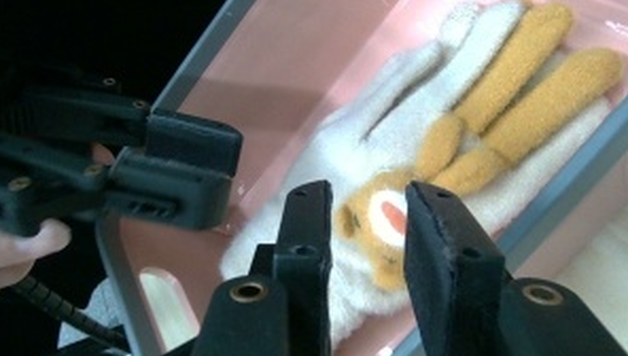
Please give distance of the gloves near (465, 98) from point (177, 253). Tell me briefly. Straight-line distance, the gloves near (465, 98) to point (177, 253): 0.179 metres.
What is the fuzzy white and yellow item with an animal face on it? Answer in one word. Gloves
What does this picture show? Black gripper jaws are over a pink tray with a grey rim that holds fuzzy white and yellow gloves with an animal face on them, and another black mechanical device is on the left.
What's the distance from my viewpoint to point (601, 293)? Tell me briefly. Point (601, 293) has a depth from the camera of 0.175 metres.
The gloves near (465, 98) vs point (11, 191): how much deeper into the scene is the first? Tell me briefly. Along the optical axis, the gloves near (465, 98) is offset behind point (11, 191) by 0.066 metres.
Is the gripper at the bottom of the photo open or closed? It is open
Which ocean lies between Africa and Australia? The Indian Ocean
